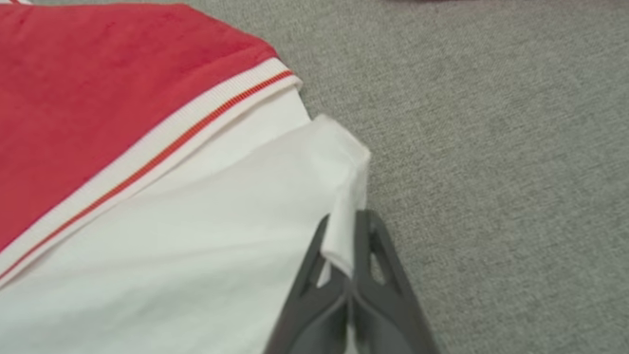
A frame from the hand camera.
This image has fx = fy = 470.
**Question:** Distance between the white sleeve located at <135, 294> and the surface at <257, 32> please
**Answer:** ~128 millimeters.

**Question:** Is the surface at <416, 321> farther from the camera than the white sleeve located at <135, 294>?
**Answer:** No.

**Question:** What is the depth value of the surface at <231, 70>?
**Answer:** ~174 millimeters.

**Question:** What's the camera's distance to the surface at <458, 263>?
**Answer:** ~132 millimeters.

**Question:** Work out how far the surface at <565, 159> is from the camera's viewpoint.
**Answer:** ~140 millimeters.

**Question:** So how far is the surface at <416, 321> from the surface at <458, 263>?
**Answer:** ~66 millimeters.

**Question:** Give me the range from the camera to the surface at <319, 309>.
**Answer:** ~75 millimeters.

